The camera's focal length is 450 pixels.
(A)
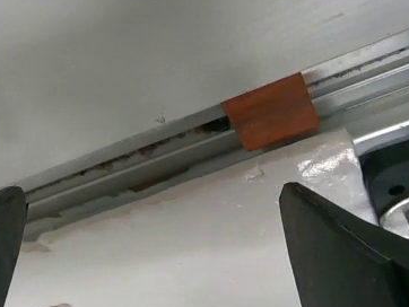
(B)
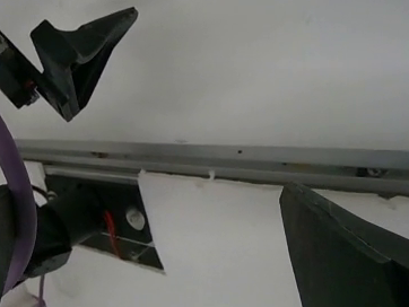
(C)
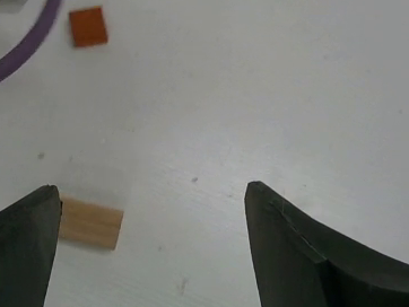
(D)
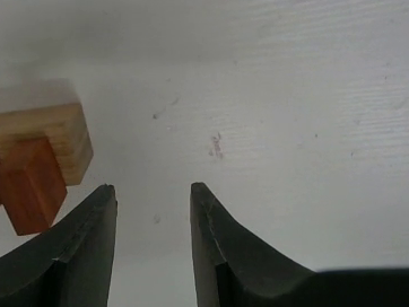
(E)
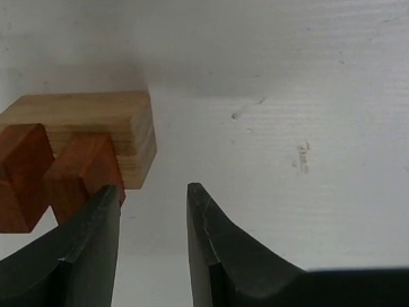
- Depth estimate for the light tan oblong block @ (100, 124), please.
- It's about 161 millimetres away.
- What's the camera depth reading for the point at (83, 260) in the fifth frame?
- Maybe 88 millimetres.
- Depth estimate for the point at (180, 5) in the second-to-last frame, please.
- Roughly 193 millimetres.
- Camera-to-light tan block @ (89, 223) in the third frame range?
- I'd estimate 328 millimetres.
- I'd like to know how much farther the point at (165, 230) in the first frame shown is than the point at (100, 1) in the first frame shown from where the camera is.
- The point at (165, 230) in the first frame shown is 75 millimetres farther back.
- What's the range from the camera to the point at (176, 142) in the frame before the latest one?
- The point at (176, 142) in the frame before the latest one sits about 223 millimetres away.
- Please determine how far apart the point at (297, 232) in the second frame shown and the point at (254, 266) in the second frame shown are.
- 303 millimetres or so.
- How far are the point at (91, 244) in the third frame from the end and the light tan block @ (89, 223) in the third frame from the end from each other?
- That's roughly 32 millimetres.
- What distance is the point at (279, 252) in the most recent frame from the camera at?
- Depth: 220 millimetres.
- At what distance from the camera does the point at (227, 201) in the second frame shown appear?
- 418 millimetres or so.
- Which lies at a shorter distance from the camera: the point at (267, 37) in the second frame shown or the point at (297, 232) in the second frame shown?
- The point at (297, 232) in the second frame shown is in front.
